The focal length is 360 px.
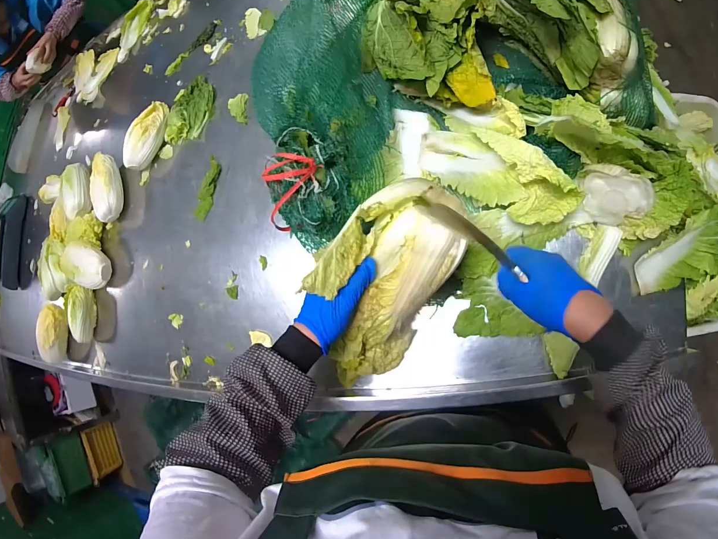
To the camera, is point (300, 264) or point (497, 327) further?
point (300, 264)

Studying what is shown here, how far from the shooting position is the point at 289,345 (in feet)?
1.309

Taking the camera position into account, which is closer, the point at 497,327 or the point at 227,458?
the point at 227,458

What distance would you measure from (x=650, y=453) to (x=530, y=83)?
50.3 cm

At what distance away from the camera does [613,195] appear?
1.216ft

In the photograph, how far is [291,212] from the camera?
487 millimetres

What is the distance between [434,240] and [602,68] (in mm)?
329

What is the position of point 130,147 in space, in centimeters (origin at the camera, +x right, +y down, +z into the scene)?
(-48.6, -24.5, 60.2)

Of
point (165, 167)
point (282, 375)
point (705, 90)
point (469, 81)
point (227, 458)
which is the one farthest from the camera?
point (705, 90)

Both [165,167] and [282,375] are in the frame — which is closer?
[282,375]

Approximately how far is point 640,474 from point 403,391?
33.9cm

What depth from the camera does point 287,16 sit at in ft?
1.340

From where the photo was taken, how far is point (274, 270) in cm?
55.1

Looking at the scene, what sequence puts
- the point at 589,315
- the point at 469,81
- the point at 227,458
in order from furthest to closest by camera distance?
1. the point at 469,81
2. the point at 227,458
3. the point at 589,315

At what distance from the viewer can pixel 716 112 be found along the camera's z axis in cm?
45.3

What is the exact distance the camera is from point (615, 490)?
17.4 centimetres

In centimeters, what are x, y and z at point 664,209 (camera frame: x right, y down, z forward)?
(39.2, -8.2, 33.4)

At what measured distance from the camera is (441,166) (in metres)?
0.470

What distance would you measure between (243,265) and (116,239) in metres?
0.409

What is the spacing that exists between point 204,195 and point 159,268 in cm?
17.6

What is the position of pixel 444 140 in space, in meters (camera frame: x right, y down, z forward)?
(0.112, -0.176, 0.454)

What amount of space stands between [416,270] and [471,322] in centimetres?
14.9

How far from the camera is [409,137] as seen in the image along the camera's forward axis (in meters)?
0.502
